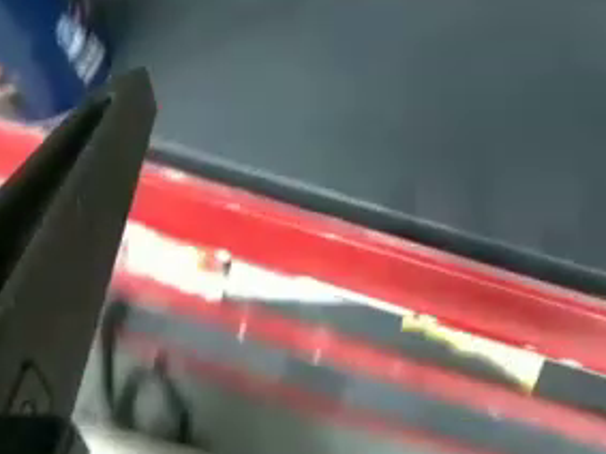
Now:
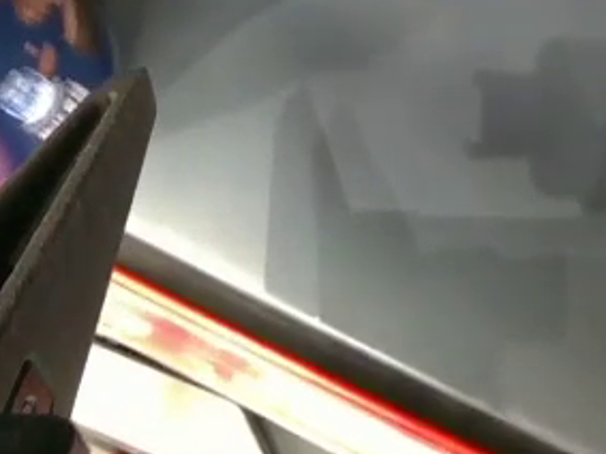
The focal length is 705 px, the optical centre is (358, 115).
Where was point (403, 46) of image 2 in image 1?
[250, 1]
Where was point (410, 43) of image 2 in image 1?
[254, 0]
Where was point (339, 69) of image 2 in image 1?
[212, 19]
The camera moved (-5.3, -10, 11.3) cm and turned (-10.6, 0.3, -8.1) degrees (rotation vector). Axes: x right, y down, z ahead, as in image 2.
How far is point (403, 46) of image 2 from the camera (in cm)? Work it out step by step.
In image 1: (250, 1)
Lens distortion: small
Corrected for the turn = (250, 1) rotated by (10.6, -0.3, 8.1) degrees = (268, -154)
Parallax in y = -154 - 46 = -200 px
Pixels from centre = -154 - 115 = -269 px
Depth = (focal length · move down - pixels from centre · move ahead) / parallax = (705 · (-10) - (-269) · 11.3) / (-200) = (-7050 - (-3039.7)) / (-200) = -4010.3 / (-200) = 20.1 cm
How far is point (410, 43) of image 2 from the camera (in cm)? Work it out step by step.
In image 1: (254, 0)
Lens distortion: small
Corrected for the turn = (254, 0) rotated by (10.6, -0.3, 8.1) degrees = (272, -154)
Parallax in y = -154 - 43 = -197 px
Pixels from centre = -154 - 115 = -269 px
Depth = (focal length · move down - pixels from centre · move ahead) / parallax = (705 · (-10) - (-269) · 11.3) / (-197) = (-7050 - (-3039.7)) / (-197) = -4010.3 / (-197) = 20.4 cm
